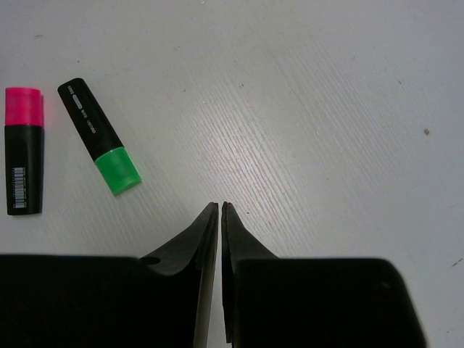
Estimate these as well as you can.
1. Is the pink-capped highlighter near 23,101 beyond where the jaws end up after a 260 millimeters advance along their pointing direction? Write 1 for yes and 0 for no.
0
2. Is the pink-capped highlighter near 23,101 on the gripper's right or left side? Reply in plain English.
Left, as far as I can tell.
